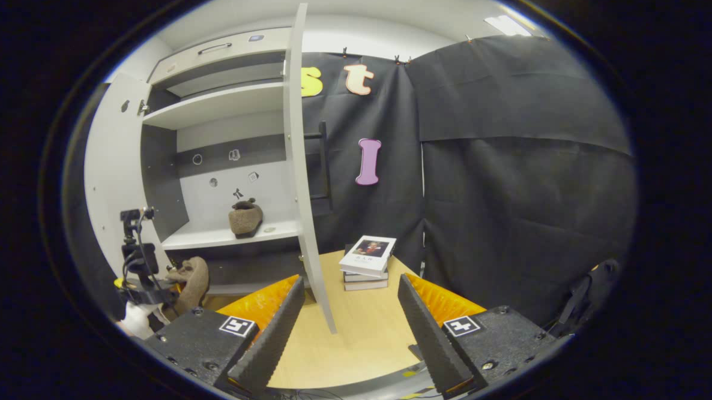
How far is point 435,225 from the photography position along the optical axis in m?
1.230

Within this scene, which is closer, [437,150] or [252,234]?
[252,234]

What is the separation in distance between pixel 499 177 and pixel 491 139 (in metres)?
0.218

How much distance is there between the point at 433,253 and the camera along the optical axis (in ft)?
4.206

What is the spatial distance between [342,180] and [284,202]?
430 millimetres

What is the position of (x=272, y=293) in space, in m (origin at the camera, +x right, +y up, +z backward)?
(-0.056, -0.072, -0.105)

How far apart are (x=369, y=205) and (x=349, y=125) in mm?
570

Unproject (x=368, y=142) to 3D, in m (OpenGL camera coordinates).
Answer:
(0.076, 0.393, -1.094)

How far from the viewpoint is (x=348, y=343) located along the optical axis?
381 millimetres

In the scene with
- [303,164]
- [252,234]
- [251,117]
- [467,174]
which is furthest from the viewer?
[467,174]

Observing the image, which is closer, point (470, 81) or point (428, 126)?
point (470, 81)

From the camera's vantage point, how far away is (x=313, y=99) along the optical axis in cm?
93.6

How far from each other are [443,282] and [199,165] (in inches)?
65.73

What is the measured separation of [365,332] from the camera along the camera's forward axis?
16.83 inches

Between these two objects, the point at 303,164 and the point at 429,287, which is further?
the point at 303,164

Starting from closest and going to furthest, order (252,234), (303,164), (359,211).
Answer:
(303,164), (252,234), (359,211)

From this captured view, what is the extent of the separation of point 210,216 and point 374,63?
1.460 meters

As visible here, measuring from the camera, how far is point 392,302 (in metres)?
0.565

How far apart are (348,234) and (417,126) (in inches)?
37.23

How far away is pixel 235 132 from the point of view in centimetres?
59.8

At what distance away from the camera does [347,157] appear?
3.505 feet

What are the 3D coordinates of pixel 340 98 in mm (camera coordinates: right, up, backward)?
(-90, 691, -989)

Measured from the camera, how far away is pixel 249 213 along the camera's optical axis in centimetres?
48.0
